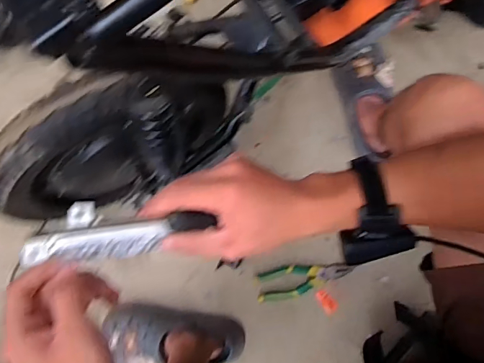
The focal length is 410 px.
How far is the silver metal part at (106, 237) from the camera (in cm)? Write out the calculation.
Edge pixels: (24, 242), (217, 222)
True size across the view ~ 15.9 cm
Apparent size = sqrt((217 - 24)**2 + (242 - 222)**2) = 194 px
Depth = focal length * true size / apparent size = 410 * 15.9 / 194 = 33.6 cm
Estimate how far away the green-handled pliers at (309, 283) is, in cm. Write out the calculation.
Edge pixels: (261, 282), (355, 266)
True size across the view ~ 19.3 cm
Apparent size = sqrt((355 - 261)**2 + (282 - 266)**2) = 95 px
Depth = focal length * true size / apparent size = 410 * 19.3 / 95 = 83.3 cm
